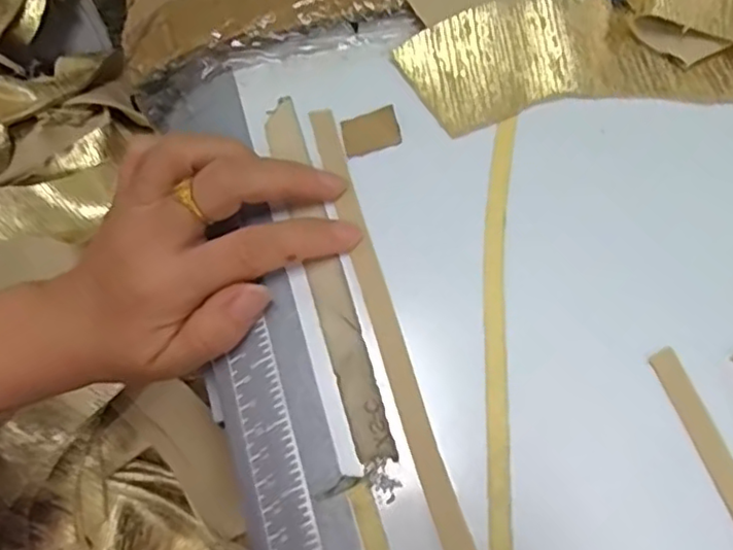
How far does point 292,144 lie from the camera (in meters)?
0.296

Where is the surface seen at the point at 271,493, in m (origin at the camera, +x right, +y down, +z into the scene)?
(-0.036, 0.083, 0.250)

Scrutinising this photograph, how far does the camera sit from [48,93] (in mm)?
541

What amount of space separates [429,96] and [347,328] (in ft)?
0.373

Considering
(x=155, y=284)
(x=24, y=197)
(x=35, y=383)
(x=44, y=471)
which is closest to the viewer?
(x=155, y=284)

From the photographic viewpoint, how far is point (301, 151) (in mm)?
294

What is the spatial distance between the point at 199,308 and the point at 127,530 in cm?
26.4

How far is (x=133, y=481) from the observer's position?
0.465 m

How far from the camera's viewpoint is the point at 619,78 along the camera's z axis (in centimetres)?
29.4

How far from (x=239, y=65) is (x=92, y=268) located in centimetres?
11.4

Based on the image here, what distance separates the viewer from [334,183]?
0.278 meters

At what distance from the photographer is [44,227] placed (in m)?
0.522

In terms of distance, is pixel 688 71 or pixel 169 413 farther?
pixel 169 413

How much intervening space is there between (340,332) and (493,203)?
84 millimetres

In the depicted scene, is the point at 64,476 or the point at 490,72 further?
the point at 64,476

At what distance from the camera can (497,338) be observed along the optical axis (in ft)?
0.823

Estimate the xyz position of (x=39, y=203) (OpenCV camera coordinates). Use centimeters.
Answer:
(-24.9, -5.5, 51.2)

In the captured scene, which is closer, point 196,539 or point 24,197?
point 196,539

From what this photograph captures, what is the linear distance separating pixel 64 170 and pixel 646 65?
1.436 ft

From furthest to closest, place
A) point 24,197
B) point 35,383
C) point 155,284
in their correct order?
point 24,197 > point 35,383 > point 155,284

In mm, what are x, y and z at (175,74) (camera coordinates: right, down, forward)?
(-90, -95, 315)

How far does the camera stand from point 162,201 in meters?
0.266

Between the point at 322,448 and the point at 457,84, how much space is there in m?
0.170
